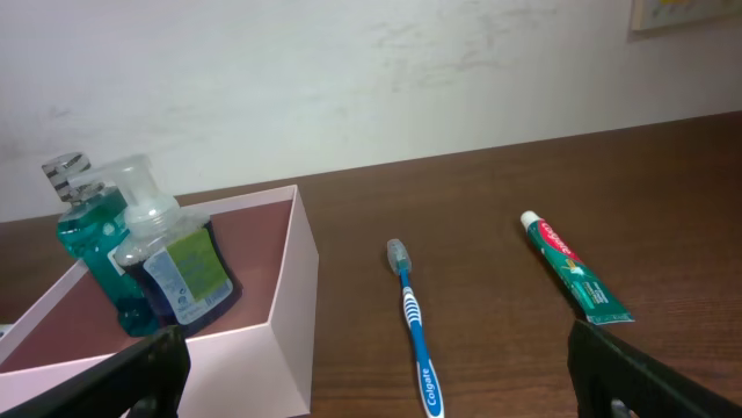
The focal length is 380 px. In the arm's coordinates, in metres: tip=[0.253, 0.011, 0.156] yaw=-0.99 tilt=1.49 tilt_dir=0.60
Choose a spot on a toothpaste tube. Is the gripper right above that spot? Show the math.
Toothpaste tube: at (604, 309)
Going straight down, the gripper lands: below the image
Error right in the image ≈ 0.152 m
Error up in the image ≈ 0.144 m
Image right, in the arm's axes = (cos(yaw), sin(yaw)) = (cos(-0.99), sin(-0.99)) = (0.549, -0.836)
Image up, in the arm's axes = (-sin(yaw), cos(yaw)) = (0.836, 0.549)
Move = error right × image right + error up × image up = 0.152 × (0.549, -0.836) + 0.144 × (0.836, 0.549) = (0.204, -0.048) m
Target = tip + move = (0.253, 0.011) + (0.204, -0.048) = (0.457, -0.037) m
Length of the move = √(0.204² + (-0.048)²) = 0.210 m
Lined up (within 0.02 m)? 0.210 ≥ 0.02, so no
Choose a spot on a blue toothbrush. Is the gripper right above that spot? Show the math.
Blue toothbrush: at (398, 256)
Going straight down, the gripper lands: below the image
Error right in the image ≈ 0.001 m
Error up in the image ≈ 0.234 m
Image right, in the arm's axes = (cos(yaw), sin(yaw)) = (cos(-0.99), sin(-0.99)) = (0.549, -0.836)
Image up, in the arm's axes = (-sin(yaw), cos(yaw)) = (0.836, 0.549)
Move = error right × image right + error up × image up = 0.001 × (0.549, -0.836) + 0.234 × (0.836, 0.549) = (0.196, 0.128) m
Target = tip + move = (0.253, 0.011) + (0.196, 0.128) = (0.449, 0.139) m
Length of the move = √(0.196² + 0.128²) = 0.234 m
Lined up (within 0.02 m)? 0.234 ≥ 0.02, so no
